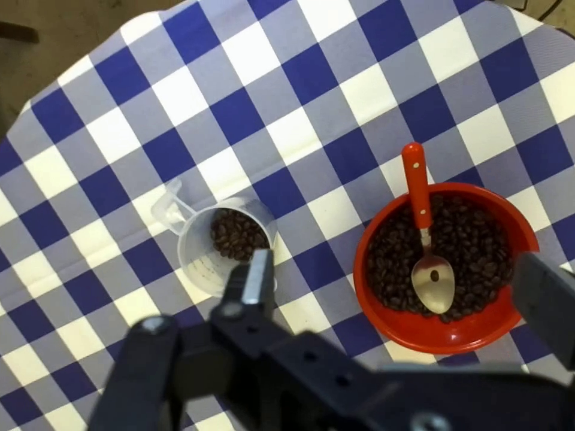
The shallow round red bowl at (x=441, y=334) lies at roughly 17 in from the camera.
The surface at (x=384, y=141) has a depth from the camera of 17 in.
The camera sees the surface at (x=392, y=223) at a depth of 17 in.
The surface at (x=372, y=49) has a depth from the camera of 16 in.
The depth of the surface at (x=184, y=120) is 18 in.
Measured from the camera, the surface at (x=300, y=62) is 16 in away.
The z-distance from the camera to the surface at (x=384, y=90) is 16 in.
